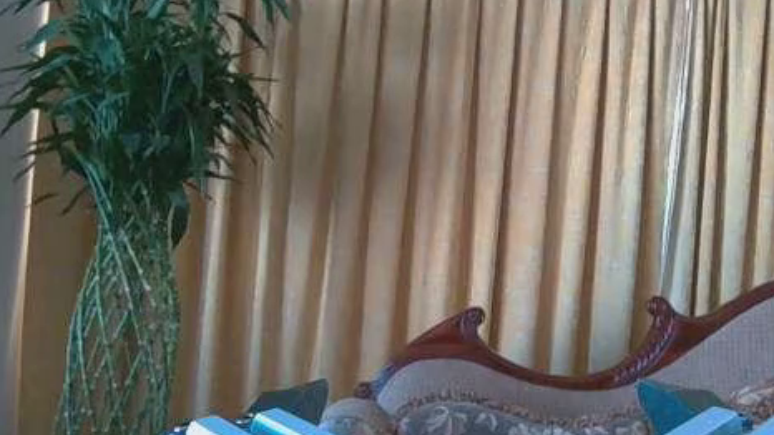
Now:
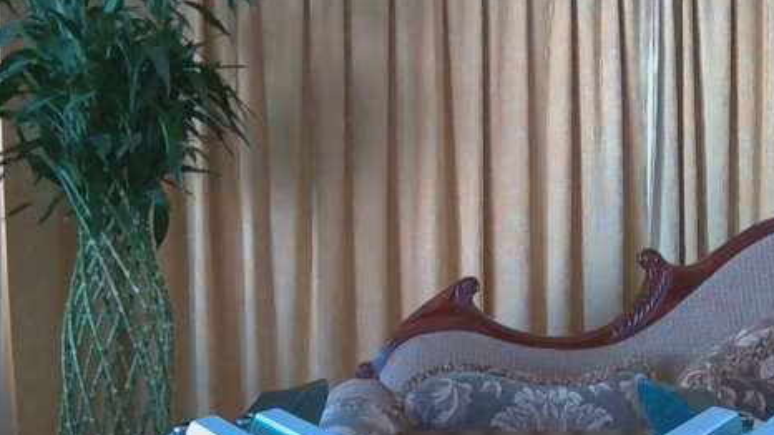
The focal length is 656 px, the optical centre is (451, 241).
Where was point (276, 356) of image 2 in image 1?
[278, 366]
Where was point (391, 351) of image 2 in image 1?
[391, 373]
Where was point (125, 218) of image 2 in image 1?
[145, 216]
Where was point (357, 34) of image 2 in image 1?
[390, 58]
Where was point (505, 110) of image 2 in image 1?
[528, 145]
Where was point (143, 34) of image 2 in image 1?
[182, 40]
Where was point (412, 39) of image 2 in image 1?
[443, 67]
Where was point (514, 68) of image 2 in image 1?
[540, 105]
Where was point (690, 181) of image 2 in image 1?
[706, 232]
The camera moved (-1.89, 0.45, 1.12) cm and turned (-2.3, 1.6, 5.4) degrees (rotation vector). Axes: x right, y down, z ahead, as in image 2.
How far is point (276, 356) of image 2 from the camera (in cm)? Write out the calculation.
Same point in image 1: (278, 366)
Lens distortion: small
Corrected for the turn = (278, 366) rotated by (2.3, -1.6, -5.4) degrees = (271, 356)
Disparity in x = 271 - 276 = -5 px, too small to triangulate
Estimated depth ≈ 254.7 cm
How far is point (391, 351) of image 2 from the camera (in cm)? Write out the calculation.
Same point in image 1: (391, 373)
Lens distortion: small
Corrected for the turn = (391, 373) rotated by (2.3, -1.6, -5.4) degrees = (384, 352)
Disparity in x = 384 - 391 = -7 px, too small to triangulate
Estimated depth ≈ 198.0 cm
